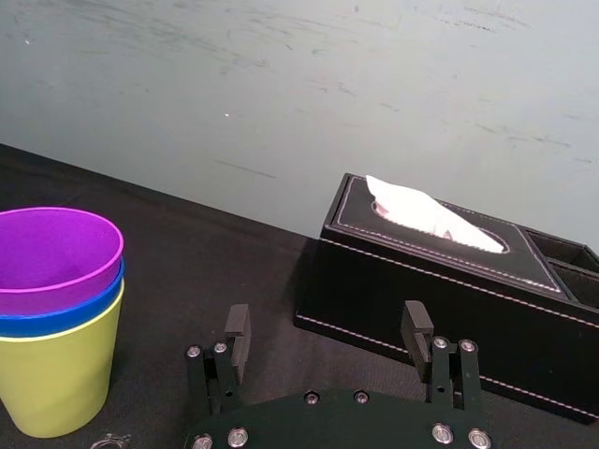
checking depth order, the point at (116, 20) or the point at (512, 392) nearer the camera?
A: the point at (116, 20) B: the point at (512, 392)
Answer: B
Check: the point at (552, 182) nearer than 40 centimetres to camera?
A: No B: Yes
Answer: A
Which of the point at (180, 69) and the point at (411, 28) is the camera farther from?
A: the point at (411, 28) B: the point at (180, 69)
Answer: B
